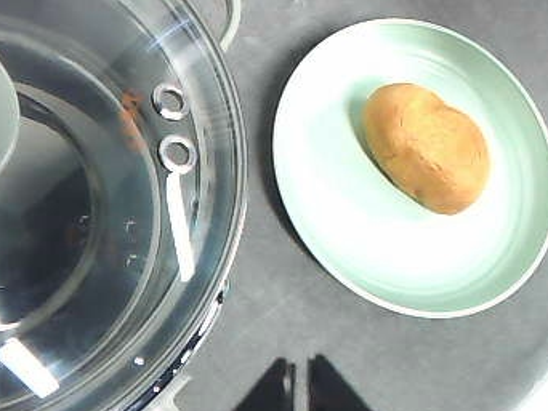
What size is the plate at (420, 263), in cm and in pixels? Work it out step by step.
Real size ≈ 20.5 cm
Edge pixels: (305, 57), (527, 279)
Apparent size = sqrt((527 - 305)^2 + (279 - 57)^2) = 314 px
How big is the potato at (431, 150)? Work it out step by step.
Real size ≈ 9.2 cm
Edge pixels: (365, 103), (482, 187)
Apparent size = sqrt((482 - 365)^2 + (187 - 103)^2) = 144 px
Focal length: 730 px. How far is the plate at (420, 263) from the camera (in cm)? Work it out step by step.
Depth = focal length * real size / apparent size = 730 * 20.5 / 314 = 47.7 cm
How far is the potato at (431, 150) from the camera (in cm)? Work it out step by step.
Depth = focal length * real size / apparent size = 730 * 9.2 / 144 = 46.6 cm
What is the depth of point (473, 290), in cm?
47.6
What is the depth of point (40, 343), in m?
0.355
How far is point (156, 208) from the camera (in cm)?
39.0
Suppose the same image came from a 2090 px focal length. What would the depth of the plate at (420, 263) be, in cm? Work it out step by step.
Depth = focal length * real size / apparent size = 2090 * 20.5 / 314 = 136.4 cm
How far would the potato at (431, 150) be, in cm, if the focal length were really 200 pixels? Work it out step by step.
Depth = focal length * real size / apparent size = 200 * 9.2 / 144 = 12.8 cm
